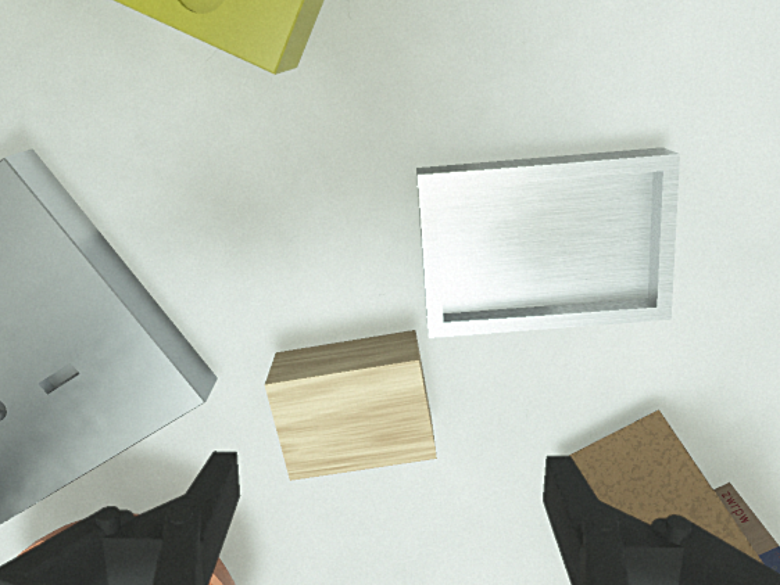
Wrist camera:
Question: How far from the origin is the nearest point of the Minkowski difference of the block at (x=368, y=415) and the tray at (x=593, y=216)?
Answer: 5 mm

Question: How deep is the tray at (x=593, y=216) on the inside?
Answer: 8 mm

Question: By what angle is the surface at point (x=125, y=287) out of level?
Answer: 90°

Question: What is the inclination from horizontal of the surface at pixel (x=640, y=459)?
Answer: 65°

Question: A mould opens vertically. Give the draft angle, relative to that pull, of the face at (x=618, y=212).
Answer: 90°

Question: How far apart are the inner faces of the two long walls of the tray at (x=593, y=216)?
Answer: 46 mm

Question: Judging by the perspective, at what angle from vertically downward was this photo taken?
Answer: 22°

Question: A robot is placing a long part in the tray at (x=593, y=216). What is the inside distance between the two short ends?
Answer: 72 mm

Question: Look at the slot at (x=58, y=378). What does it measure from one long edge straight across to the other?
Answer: 5 mm

